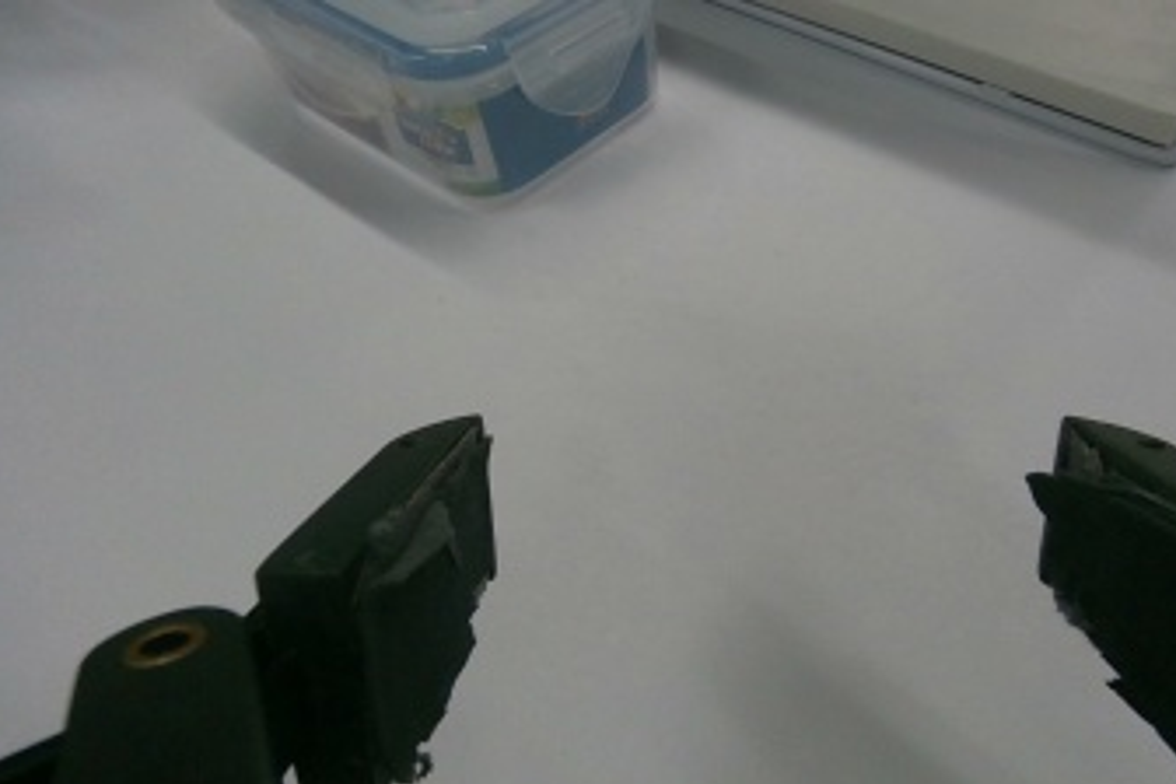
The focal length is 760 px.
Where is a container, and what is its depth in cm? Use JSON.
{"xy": [470, 82], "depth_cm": 18.4}
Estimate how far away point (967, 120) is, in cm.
24.3
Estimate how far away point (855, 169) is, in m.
0.230
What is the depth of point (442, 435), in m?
0.089
